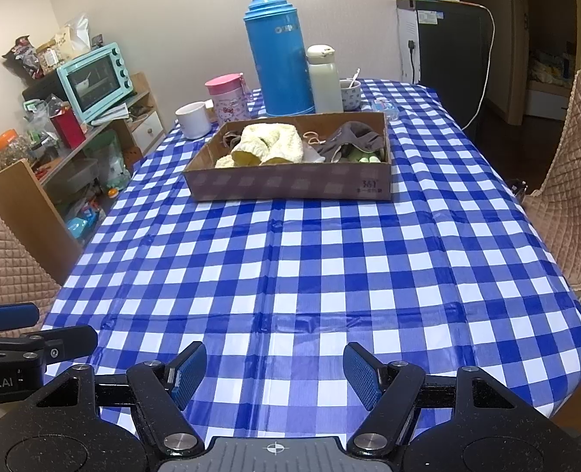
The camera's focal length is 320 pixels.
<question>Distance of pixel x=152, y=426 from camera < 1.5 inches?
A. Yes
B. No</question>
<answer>B.</answer>
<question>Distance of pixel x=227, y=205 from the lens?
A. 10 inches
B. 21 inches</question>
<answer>B.</answer>
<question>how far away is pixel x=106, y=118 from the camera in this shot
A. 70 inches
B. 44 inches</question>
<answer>B.</answer>
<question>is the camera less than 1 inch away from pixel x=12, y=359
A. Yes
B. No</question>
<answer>B.</answer>
